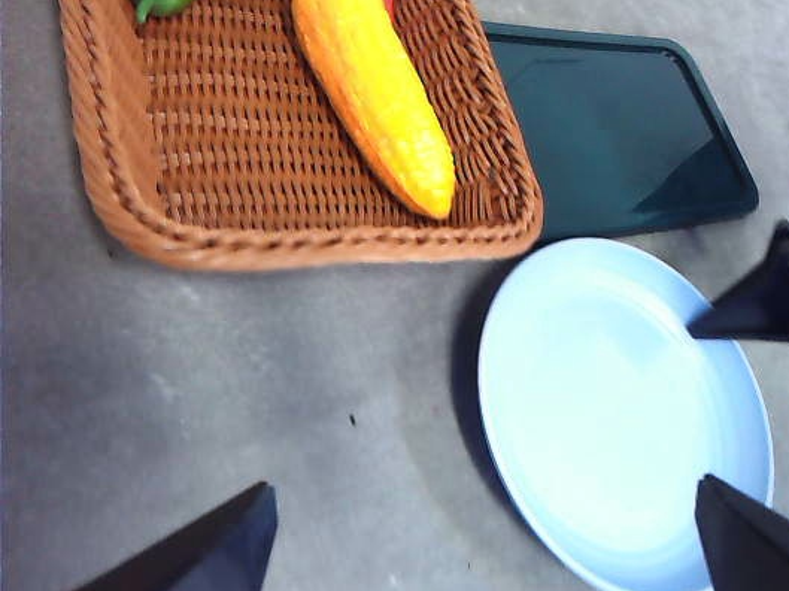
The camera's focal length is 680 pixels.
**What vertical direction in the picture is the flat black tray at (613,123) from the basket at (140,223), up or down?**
Up

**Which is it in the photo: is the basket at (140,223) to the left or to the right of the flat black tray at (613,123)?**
Left

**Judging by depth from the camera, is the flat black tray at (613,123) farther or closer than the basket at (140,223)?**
Farther

